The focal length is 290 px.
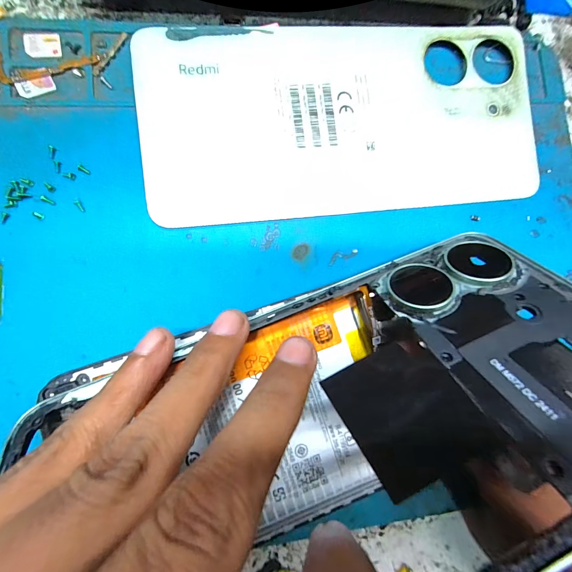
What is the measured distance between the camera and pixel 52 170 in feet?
0.339

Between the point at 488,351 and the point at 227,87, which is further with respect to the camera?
the point at 227,87

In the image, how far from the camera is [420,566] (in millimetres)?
110

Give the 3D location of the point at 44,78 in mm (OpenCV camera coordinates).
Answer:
(-88, -76, 105)

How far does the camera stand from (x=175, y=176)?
0.108 meters

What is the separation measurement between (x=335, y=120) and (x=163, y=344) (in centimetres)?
10.5

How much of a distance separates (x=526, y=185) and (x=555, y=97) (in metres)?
0.048

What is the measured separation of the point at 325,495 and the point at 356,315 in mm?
63

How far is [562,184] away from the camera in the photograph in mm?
130

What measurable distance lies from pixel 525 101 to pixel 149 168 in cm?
16.2

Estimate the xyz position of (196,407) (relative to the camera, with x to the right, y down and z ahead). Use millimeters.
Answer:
(-21, 28, 67)

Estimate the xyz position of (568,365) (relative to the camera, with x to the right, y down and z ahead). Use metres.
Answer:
(0.069, 0.019, 0.070)

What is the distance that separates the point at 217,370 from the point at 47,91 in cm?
12.0

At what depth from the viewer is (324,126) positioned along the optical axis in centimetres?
11.5

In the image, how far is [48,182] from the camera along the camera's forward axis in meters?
0.103

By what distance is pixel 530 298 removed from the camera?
0.279 ft

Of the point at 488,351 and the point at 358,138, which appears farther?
the point at 358,138

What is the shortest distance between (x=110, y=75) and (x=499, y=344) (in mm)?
159

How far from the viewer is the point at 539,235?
0.414ft

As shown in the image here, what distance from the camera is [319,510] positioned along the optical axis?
0.099m

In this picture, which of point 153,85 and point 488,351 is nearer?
point 488,351
